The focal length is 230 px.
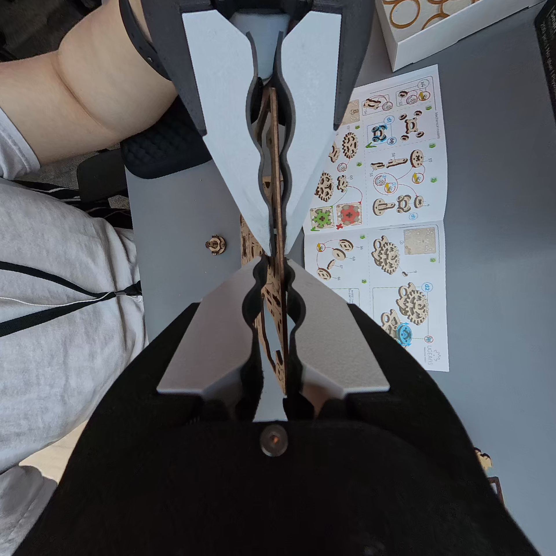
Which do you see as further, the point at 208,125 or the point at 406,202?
the point at 406,202

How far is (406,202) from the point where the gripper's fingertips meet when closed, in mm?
165

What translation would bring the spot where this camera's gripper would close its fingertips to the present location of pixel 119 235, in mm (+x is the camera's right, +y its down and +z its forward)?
(-278, -62, 258)

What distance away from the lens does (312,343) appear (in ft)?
0.255

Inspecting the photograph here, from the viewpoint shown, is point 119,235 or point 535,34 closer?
point 535,34

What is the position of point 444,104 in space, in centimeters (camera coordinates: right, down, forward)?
(16.2, -16.9, 22.7)

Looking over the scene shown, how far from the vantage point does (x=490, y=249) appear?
0.221m

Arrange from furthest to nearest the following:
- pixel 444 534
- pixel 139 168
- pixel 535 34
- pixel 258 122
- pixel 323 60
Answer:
1. pixel 139 168
2. pixel 535 34
3. pixel 258 122
4. pixel 323 60
5. pixel 444 534

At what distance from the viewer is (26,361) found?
0.264 m

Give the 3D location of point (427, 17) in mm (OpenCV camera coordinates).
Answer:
(146, -254, 228)

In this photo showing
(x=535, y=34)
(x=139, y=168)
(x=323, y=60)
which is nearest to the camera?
(x=323, y=60)

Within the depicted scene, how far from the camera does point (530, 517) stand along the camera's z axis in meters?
0.220

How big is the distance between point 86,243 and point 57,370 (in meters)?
0.174

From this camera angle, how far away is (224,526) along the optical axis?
0.129 feet

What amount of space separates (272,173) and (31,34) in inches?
103.11

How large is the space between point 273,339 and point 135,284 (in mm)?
253

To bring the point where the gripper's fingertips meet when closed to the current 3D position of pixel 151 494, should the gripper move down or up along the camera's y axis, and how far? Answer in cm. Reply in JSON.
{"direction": "down", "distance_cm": 5.3}

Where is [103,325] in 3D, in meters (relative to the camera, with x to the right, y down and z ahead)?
(-0.250, 0.068, 0.334)

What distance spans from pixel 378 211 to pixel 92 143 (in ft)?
1.238

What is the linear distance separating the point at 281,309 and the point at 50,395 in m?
0.331

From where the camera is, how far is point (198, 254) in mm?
332

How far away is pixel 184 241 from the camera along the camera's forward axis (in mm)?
339

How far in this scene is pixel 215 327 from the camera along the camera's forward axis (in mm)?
84

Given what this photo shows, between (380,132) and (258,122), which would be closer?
(258,122)

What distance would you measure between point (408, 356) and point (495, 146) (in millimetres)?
260

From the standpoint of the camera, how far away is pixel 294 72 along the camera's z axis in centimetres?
9.8

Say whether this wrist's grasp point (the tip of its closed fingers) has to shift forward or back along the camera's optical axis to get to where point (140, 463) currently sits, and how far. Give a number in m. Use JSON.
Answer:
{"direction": "back", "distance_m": 0.106}
